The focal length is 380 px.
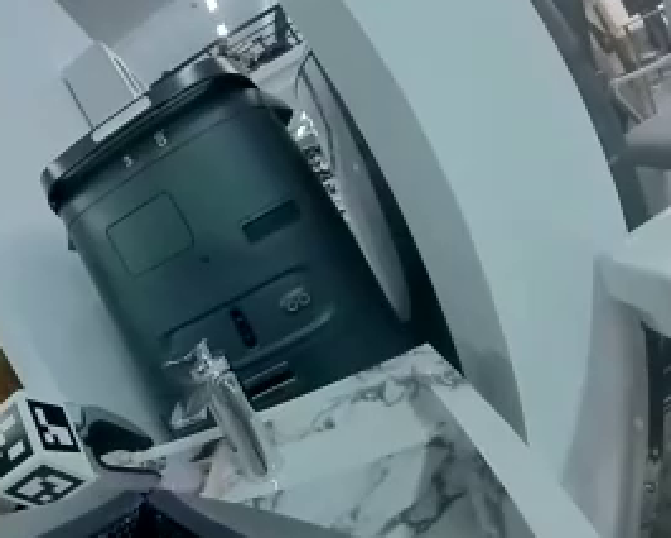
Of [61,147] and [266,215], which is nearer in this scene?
[266,215]

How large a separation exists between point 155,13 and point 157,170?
19.154 feet

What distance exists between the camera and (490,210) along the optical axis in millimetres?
454

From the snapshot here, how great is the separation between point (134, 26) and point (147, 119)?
19.061 ft

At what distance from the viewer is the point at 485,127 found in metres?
0.440

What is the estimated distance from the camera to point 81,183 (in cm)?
63.9

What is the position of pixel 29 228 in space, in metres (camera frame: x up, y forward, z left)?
(0.126, 0.751, 0.752)

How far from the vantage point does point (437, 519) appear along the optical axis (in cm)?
37.8

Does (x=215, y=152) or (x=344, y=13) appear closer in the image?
(x=344, y=13)

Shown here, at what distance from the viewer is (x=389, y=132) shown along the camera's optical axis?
0.533 m

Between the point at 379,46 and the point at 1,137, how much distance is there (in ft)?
3.425

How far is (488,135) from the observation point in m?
0.442

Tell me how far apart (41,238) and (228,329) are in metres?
0.583

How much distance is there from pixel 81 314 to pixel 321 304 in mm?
620

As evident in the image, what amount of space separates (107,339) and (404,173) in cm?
83.7

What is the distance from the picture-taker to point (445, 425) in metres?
0.369

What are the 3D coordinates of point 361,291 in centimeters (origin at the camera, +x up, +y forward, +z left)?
(-4.5, 81.0, -5.3)

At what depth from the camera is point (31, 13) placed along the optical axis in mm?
1454

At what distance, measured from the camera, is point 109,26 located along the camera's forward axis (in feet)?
14.350

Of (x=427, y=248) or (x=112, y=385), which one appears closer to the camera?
(x=427, y=248)

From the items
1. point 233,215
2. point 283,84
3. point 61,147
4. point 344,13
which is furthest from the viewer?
point 283,84

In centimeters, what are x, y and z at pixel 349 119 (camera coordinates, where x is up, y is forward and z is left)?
(35.0, 94.1, -4.7)

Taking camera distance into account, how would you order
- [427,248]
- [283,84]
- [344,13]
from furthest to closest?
[283,84] > [427,248] > [344,13]
